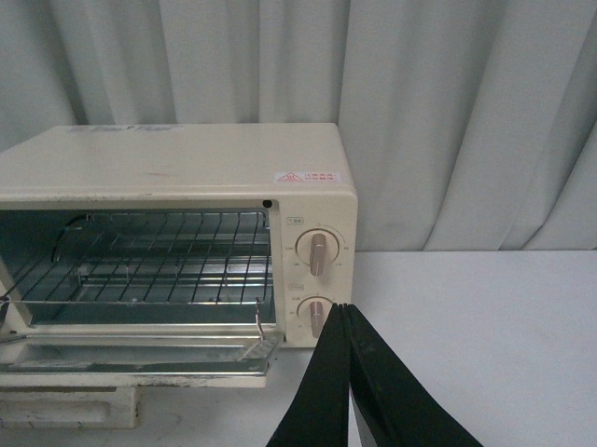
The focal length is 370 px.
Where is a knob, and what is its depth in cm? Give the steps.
Position in the image: (317, 254)
Edge pixels: (303, 262), (332, 233)
Size in the image = √((332 − 303)² + (262 − 233)²) = 41 px
Actual size ≈ 3.7 cm
Distance from the camera = focal length × actual size ÷ size in the image = 370 × 3.7 ÷ 41 = 33.4 cm
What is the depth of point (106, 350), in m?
0.396
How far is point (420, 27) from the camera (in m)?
0.400
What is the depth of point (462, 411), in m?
0.358
